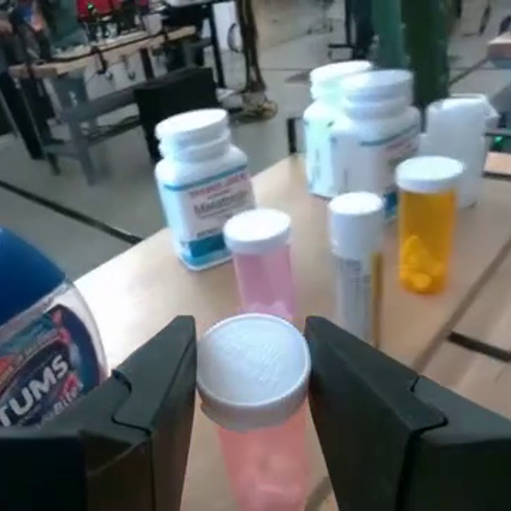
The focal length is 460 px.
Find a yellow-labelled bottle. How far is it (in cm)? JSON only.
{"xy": [429, 175], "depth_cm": 19.2}
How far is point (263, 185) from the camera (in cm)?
36.2
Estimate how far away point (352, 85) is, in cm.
25.2
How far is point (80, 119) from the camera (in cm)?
317.5
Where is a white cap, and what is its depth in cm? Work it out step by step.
Position in the image: (251, 348)
Edge pixels: (254, 314), (254, 427)
Size in pixels = 427 - 314 = 113 px
Physical size ≈ 2.5 cm
Distance = focal length * physical size / size in pixels = 460 * 2.5 / 113 = 10.2 cm
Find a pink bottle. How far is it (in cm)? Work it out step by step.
Position in the image: (259, 227)
Edge pixels: (234, 267), (290, 264)
Size in pixels = sqrt((290 - 234)^2 + (267 - 264)^2) = 56 px
Physical size ≈ 2.2 cm
Distance = focal length * physical size / size in pixels = 460 * 2.2 / 56 = 18.1 cm
